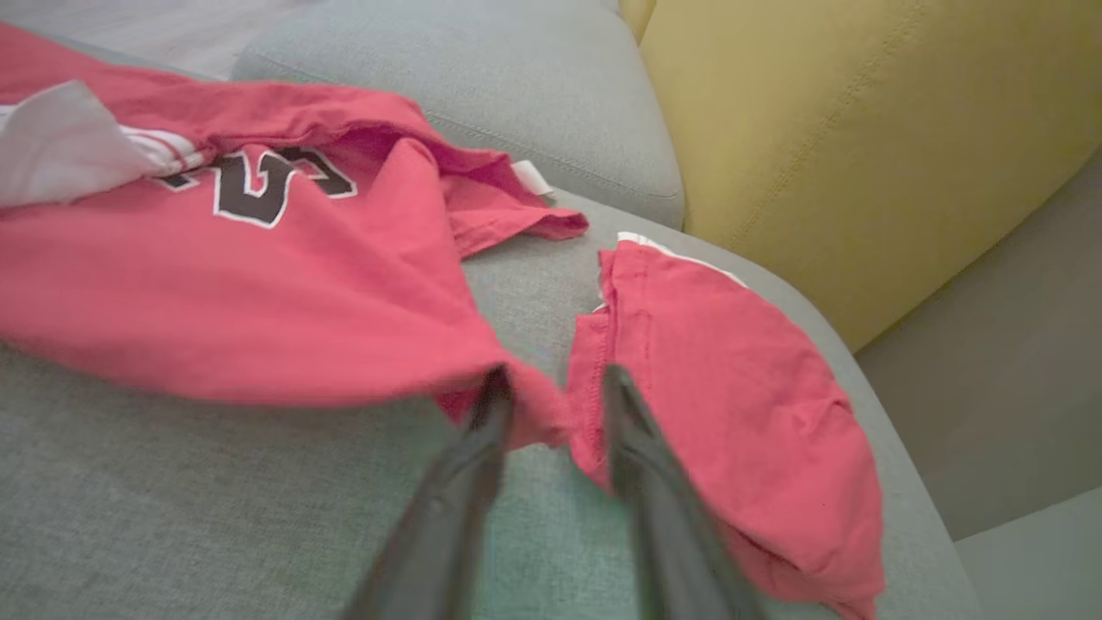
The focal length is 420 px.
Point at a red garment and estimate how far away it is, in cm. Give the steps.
Pixel: (744, 394)
Opposite edges: (577, 320), (881, 521)
Apparent size = √((881 - 577)² + (521 - 320)²) = 364 px
Real size ≈ 16.4 cm
Distance from the camera = focal length · real size / apparent size = 420 · 16.4 / 364 = 18.9 cm
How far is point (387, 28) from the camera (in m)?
0.494
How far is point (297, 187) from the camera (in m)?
0.195
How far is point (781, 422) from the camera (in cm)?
20.9
